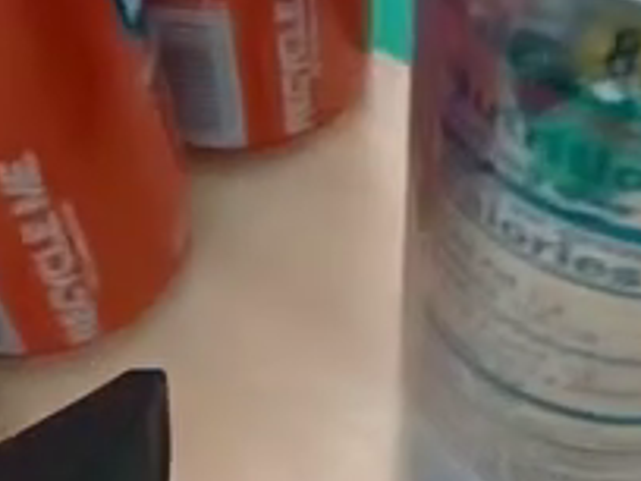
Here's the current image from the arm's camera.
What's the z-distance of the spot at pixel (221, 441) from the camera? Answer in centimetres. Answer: 19.8 centimetres
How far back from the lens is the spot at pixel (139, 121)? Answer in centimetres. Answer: 17.7 centimetres
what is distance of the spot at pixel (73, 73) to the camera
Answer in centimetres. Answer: 15.7 centimetres
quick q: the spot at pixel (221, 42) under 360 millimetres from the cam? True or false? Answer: true
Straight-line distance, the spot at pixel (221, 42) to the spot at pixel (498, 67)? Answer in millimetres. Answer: 127 millimetres
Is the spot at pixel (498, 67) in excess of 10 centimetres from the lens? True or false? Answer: false
